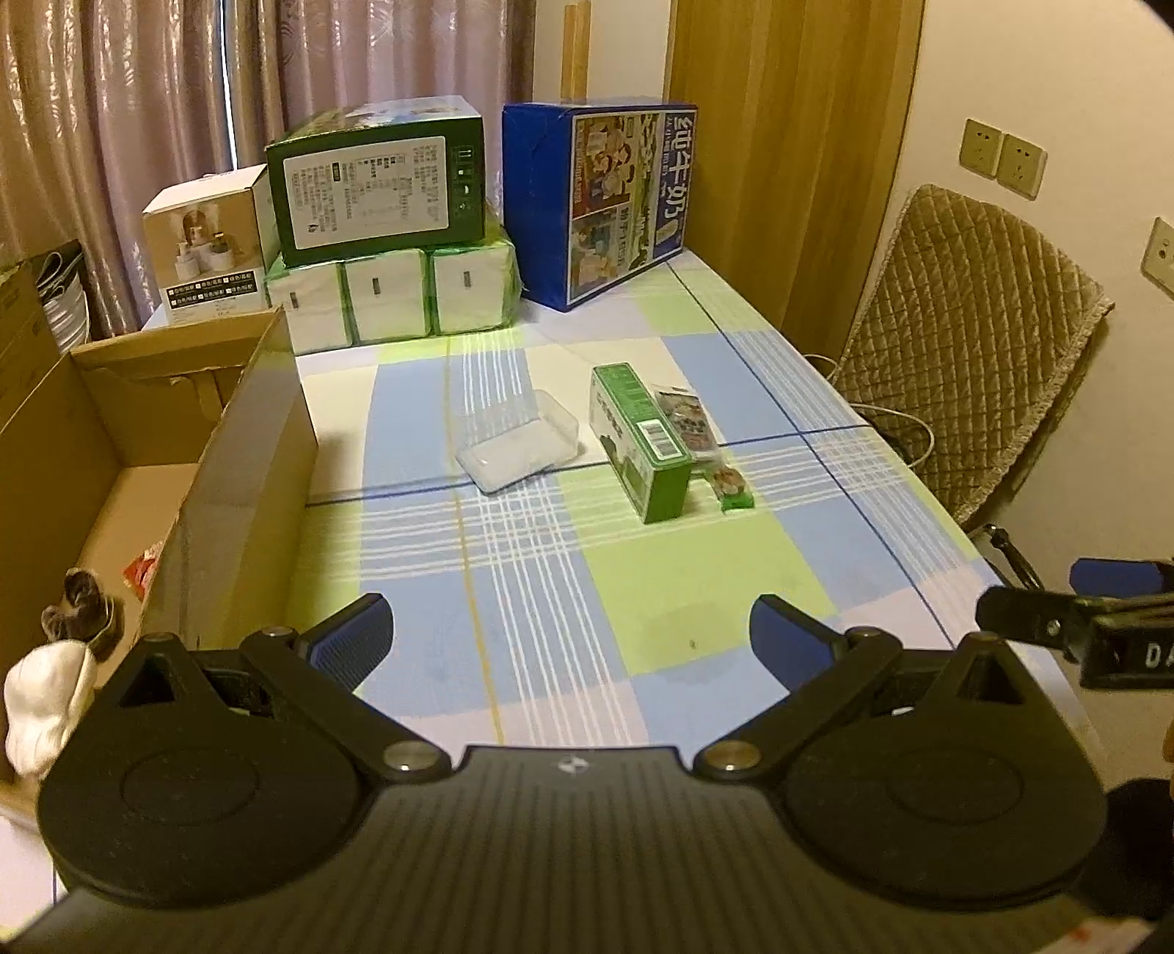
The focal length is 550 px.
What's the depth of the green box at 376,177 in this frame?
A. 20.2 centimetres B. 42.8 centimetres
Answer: B
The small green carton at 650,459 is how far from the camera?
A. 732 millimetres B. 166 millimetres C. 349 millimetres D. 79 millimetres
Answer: C
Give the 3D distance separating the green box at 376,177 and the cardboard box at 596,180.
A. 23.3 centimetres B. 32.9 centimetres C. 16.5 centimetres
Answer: A
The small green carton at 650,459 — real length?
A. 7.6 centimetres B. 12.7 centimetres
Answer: B
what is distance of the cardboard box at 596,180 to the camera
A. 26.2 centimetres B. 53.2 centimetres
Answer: B
